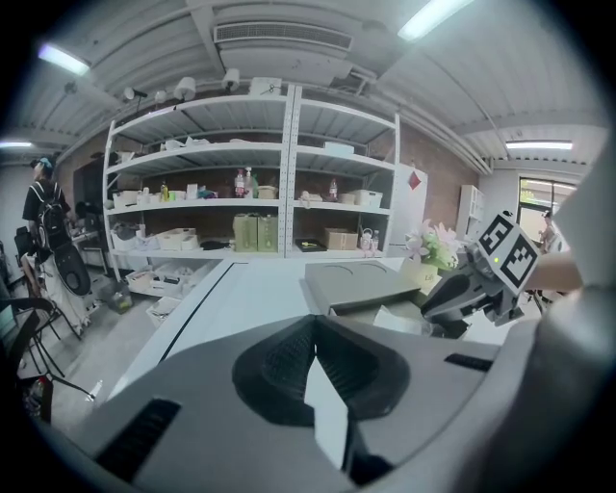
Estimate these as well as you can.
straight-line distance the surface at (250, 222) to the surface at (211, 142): 4 ft
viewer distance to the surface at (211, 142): 4 ft
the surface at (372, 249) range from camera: 5 ft
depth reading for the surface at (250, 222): 4 ft
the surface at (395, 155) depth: 4 ft
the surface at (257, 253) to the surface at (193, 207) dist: 4 ft
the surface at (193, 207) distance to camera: 5 ft
